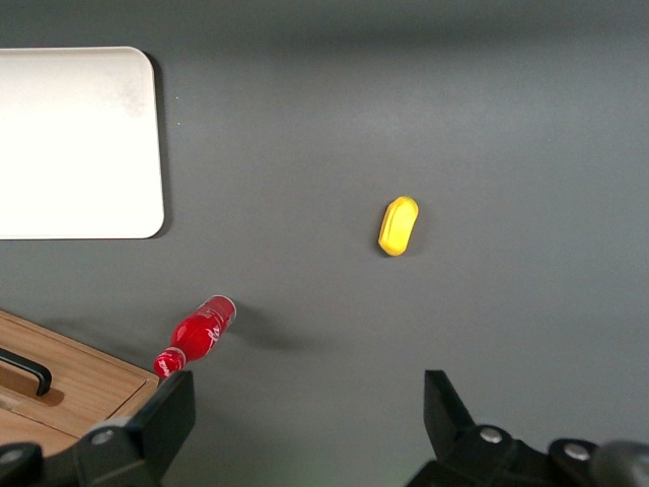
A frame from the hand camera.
Prompt: Could you estimate how far the small red coke bottle at (197,334) is from the fingertips of the gripper, in millimetres?
Response: 367

